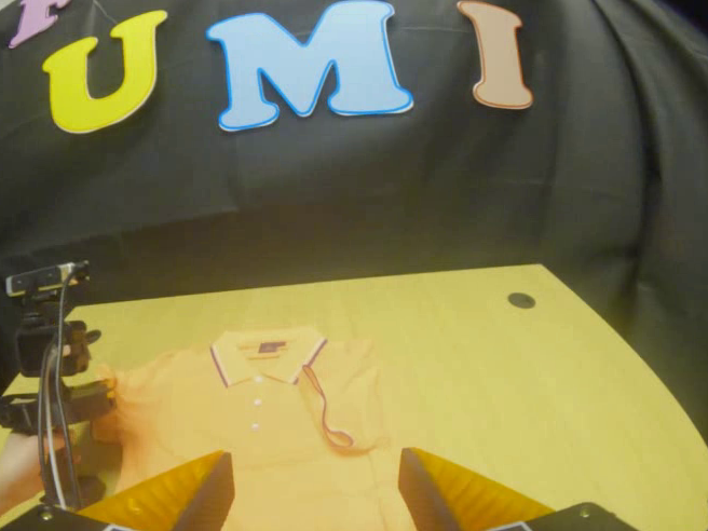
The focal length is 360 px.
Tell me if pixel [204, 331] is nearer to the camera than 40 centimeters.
no
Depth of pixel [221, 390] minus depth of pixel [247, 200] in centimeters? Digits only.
-20.7
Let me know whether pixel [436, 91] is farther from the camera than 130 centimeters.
no
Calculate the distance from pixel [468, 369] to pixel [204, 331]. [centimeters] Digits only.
42.6
